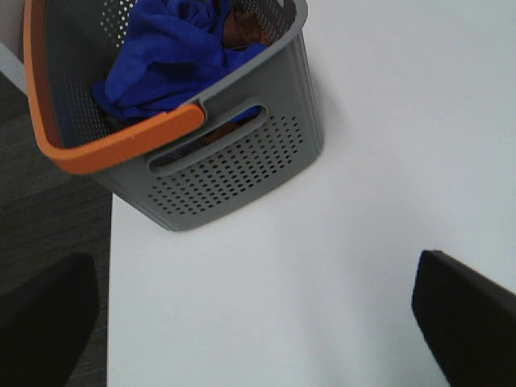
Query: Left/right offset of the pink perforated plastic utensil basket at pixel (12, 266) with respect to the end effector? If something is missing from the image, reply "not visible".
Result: not visible
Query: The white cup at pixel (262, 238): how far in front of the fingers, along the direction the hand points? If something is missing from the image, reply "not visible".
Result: not visible
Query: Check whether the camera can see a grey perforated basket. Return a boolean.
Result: true
